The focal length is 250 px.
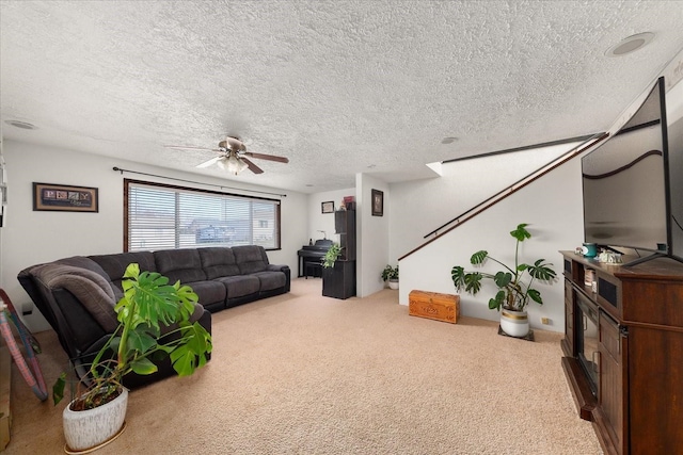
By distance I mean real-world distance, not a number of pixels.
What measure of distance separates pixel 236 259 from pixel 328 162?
2.62 metres

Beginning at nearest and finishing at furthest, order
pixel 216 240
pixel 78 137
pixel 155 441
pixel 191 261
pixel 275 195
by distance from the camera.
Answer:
1. pixel 155 441
2. pixel 78 137
3. pixel 191 261
4. pixel 216 240
5. pixel 275 195

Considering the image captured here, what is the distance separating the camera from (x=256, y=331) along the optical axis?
3.02m

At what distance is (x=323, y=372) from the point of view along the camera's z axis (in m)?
2.14

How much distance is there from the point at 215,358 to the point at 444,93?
124 inches

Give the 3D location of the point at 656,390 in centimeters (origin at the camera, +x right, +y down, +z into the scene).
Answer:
(142, 74, 112)

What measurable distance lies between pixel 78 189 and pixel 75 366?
2.78 meters

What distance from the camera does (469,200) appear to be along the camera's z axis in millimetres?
4926

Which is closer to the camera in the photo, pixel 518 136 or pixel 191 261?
pixel 518 136

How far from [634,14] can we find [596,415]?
2217mm

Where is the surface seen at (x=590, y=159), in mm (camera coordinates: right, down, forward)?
(2051, -562, 2037)

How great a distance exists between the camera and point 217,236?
5.25m

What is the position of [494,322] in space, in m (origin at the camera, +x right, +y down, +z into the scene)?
(2.06, 1.28, 3.33)

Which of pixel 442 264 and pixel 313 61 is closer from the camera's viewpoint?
pixel 313 61

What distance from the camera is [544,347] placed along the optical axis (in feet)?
8.36

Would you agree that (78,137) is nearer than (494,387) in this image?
No

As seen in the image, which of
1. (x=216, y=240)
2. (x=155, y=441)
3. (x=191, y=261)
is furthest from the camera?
(x=216, y=240)

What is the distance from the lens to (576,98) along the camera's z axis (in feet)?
6.88

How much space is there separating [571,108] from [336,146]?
2382 mm

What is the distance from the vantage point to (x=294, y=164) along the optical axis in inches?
160

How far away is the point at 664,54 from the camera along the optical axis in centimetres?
156

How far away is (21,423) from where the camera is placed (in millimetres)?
1598

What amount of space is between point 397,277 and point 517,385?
3.30 m
